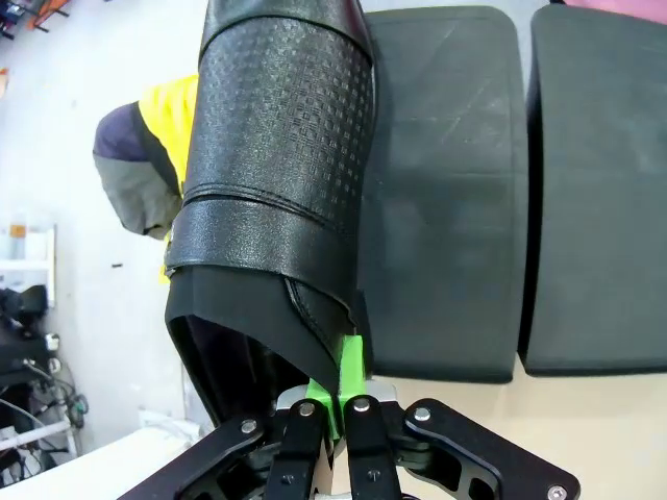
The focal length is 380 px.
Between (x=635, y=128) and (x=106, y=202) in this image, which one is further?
(x=106, y=202)

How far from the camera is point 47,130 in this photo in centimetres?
194.2

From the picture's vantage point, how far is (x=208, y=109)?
0.12 meters

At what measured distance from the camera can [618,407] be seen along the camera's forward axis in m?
0.26

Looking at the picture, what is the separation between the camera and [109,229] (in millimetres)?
1697

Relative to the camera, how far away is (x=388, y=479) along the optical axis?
75mm

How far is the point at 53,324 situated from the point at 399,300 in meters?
2.50

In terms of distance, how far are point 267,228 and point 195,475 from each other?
73mm

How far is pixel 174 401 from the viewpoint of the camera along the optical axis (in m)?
1.55

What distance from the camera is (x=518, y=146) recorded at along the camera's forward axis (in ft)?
0.67

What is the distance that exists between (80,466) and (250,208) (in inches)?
63.66

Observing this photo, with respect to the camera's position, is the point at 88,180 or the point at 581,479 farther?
the point at 88,180

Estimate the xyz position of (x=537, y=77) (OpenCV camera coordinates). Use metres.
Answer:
(0.127, -0.112, 0.195)

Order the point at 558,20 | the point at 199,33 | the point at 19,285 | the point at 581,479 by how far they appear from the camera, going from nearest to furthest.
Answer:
the point at 558,20
the point at 581,479
the point at 199,33
the point at 19,285

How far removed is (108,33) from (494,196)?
2.54 m

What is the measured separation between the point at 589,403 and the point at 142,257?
1.76 m

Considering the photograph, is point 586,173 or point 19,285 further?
point 19,285

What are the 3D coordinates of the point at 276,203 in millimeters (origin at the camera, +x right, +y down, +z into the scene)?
(-18, -16, 114)

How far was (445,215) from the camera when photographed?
0.23 m

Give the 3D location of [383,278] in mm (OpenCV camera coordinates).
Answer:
(32, 15, 253)

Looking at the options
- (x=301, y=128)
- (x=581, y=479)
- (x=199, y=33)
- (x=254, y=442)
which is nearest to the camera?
(x=254, y=442)

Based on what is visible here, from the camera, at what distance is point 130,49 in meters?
1.67

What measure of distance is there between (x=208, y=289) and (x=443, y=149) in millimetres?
169
